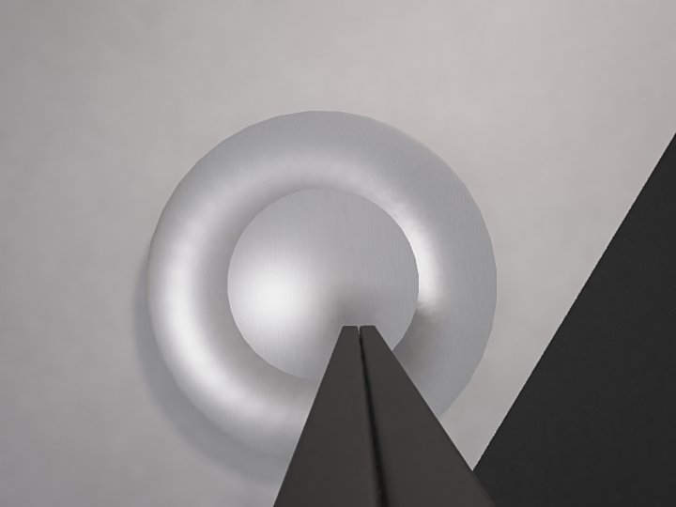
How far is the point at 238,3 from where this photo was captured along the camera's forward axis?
0.21 m

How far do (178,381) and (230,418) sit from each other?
40 millimetres

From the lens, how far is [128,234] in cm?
20.5

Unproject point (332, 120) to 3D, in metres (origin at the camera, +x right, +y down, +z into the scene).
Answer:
(-0.003, -0.086, 0.195)

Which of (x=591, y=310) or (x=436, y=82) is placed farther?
(x=591, y=310)

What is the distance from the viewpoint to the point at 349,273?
20.4 centimetres

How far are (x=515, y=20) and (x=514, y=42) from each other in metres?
0.02

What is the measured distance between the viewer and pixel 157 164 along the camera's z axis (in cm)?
20.6

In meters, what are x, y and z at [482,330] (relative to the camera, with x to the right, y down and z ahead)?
(0.094, 0.050, 0.195)

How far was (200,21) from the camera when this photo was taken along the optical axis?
0.21 metres

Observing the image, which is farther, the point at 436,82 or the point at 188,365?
the point at 436,82

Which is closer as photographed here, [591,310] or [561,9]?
[561,9]

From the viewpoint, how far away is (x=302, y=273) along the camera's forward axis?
0.666ft

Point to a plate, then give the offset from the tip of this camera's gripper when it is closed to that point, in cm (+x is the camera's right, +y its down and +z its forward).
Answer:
(314,268), offset (-2.6, -2.9, 6.5)

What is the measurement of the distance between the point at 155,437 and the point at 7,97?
0.25 meters

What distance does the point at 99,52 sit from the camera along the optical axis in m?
0.21

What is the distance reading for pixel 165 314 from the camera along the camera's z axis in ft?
0.63

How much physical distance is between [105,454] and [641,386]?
165.1cm
